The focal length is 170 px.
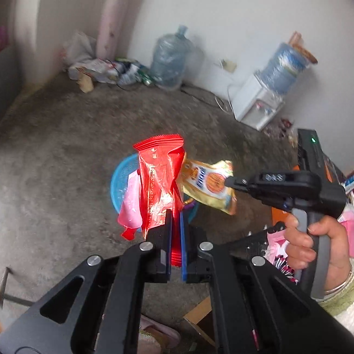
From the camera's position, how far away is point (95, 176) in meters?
0.634

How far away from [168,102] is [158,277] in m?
1.090

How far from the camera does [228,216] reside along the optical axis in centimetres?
76.4

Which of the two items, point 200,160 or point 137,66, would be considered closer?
point 200,160

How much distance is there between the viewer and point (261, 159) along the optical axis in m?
1.077

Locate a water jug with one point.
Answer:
[171, 60]

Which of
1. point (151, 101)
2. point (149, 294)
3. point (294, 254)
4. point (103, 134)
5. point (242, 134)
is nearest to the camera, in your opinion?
point (294, 254)

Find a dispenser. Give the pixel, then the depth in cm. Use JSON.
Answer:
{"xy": [257, 106], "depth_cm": 106.3}

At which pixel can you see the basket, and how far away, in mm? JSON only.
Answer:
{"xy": [119, 185], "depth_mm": 434}

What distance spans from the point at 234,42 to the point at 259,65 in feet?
0.891

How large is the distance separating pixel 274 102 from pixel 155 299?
1.361 m

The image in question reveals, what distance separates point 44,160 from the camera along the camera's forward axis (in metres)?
0.572

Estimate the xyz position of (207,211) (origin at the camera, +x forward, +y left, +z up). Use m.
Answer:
(0.737, -0.137, -0.154)

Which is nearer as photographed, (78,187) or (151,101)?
(78,187)

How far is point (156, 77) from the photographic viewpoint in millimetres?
1022

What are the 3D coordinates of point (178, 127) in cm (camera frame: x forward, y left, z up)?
(92.7, -1.0, 28.0)

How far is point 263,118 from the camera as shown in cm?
114.9

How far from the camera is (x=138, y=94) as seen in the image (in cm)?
96.5

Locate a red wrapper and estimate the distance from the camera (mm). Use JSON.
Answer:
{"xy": [159, 185], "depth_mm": 150}

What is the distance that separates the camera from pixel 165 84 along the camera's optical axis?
41.36 inches

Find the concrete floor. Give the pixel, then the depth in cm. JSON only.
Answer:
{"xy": [67, 152], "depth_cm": 63.1}

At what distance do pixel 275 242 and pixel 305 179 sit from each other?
0.301 metres
